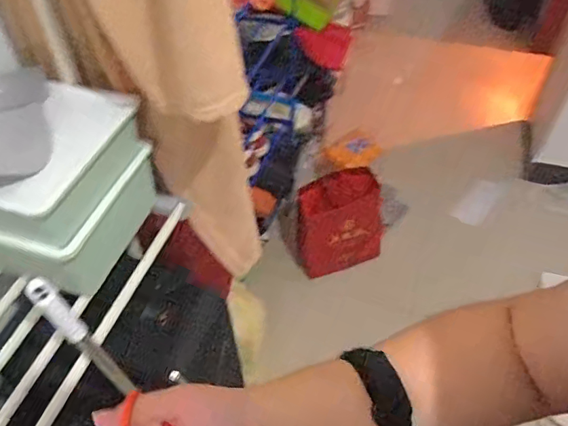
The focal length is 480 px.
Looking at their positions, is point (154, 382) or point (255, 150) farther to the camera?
point (255, 150)

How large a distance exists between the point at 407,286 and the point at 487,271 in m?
0.324

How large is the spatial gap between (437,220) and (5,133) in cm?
174.5

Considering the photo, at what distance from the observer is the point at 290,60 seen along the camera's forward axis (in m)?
1.852

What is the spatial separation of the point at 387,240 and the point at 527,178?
770 millimetres

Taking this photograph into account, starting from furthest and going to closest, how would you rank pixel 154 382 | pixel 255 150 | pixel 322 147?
pixel 322 147
pixel 255 150
pixel 154 382

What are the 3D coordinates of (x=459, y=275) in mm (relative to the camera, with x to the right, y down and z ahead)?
(694, 253, 1976)

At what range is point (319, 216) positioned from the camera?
1.730 metres

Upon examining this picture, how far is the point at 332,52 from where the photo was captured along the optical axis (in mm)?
1928

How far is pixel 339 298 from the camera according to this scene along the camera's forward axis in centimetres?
179.5

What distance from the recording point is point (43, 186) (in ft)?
1.906

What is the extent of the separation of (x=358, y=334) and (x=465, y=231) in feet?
2.271

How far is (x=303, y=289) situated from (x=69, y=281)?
114.9 cm

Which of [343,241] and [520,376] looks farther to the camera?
[343,241]

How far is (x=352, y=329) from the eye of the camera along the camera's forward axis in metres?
1.627

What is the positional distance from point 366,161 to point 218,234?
4.844 ft

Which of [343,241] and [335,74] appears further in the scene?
[335,74]

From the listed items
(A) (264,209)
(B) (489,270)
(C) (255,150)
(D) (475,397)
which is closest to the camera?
(D) (475,397)

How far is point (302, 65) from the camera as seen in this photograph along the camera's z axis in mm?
1895

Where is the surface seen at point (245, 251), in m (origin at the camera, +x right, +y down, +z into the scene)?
(-0.078, 0.077, 0.948)

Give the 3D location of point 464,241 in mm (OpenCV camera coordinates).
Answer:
(721, 119, 2009)

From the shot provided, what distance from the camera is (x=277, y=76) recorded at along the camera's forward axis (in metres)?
1.856

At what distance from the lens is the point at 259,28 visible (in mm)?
1705
